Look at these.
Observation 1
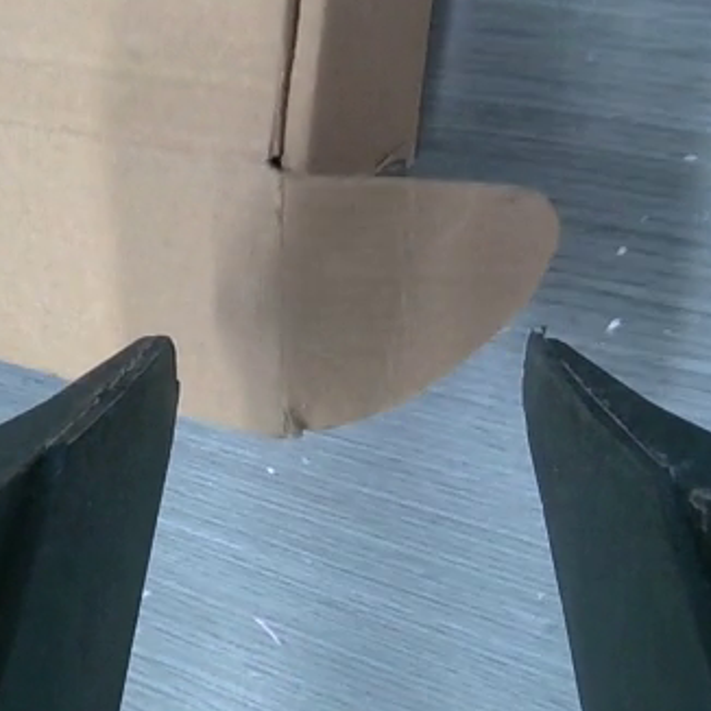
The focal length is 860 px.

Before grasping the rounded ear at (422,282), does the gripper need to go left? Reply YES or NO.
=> NO
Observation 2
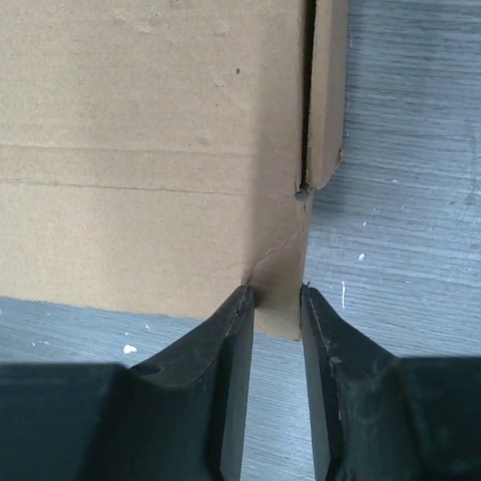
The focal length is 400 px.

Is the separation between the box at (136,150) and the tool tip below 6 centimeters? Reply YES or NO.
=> NO
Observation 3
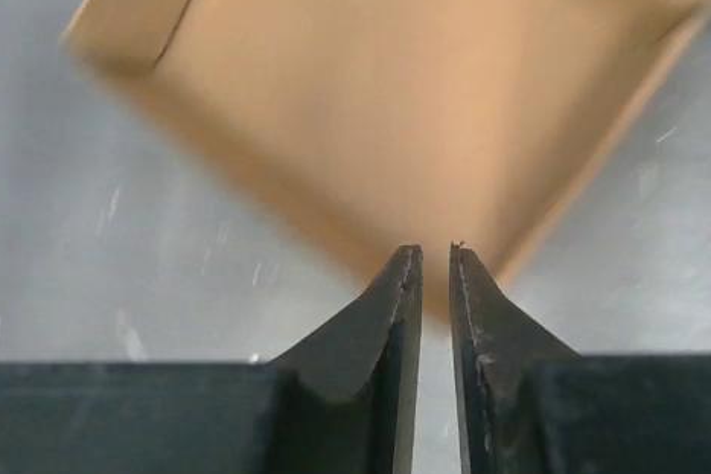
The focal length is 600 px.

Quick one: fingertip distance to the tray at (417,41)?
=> Around 21.9 centimeters
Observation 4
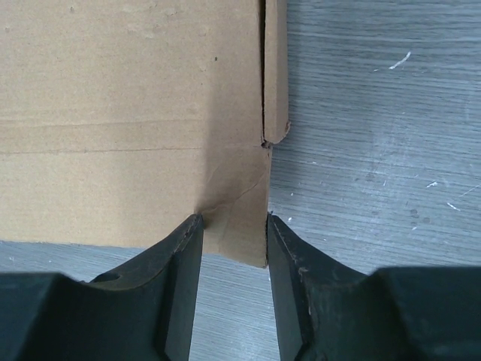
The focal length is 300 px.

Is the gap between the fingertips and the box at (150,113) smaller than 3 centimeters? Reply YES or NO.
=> NO
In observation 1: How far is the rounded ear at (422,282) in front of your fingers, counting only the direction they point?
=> Around 1.6 centimeters
